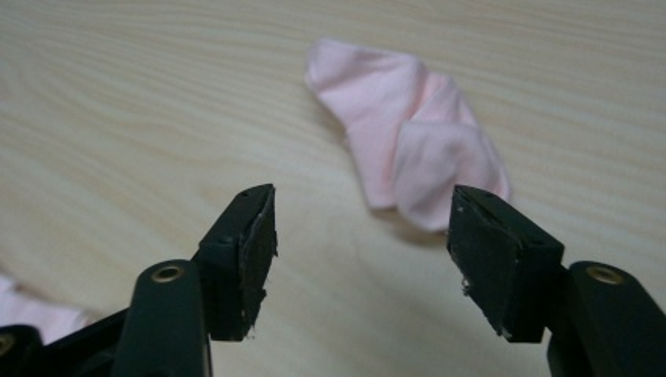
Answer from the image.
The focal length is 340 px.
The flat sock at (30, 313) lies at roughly 0.165 m from the camera.
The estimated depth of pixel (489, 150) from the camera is 0.158 m.
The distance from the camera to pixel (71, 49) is 0.278 m.
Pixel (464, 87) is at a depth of 0.195 m.
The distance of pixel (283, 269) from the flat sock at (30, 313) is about 0.125 m.
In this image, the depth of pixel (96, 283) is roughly 0.174 m.
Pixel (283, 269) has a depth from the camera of 0.162 m.
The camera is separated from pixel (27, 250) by 0.191 m.
